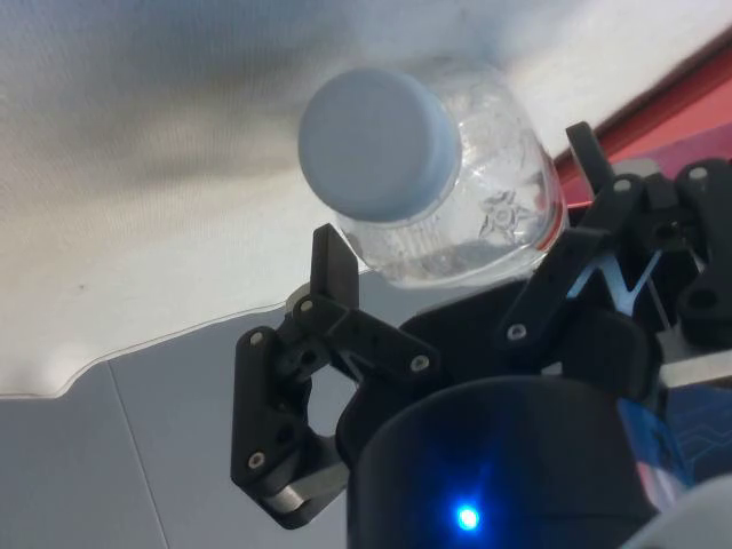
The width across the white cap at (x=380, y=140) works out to 3.5 cm.
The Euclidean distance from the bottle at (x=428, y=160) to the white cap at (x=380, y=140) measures 1.1 cm.
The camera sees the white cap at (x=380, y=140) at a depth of 14.1 cm.
